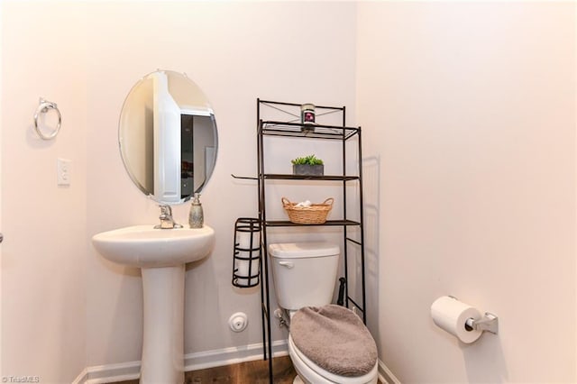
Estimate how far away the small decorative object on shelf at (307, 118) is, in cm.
142.4
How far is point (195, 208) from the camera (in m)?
1.343
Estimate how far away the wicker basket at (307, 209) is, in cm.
132.3
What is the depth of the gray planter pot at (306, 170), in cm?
140.0
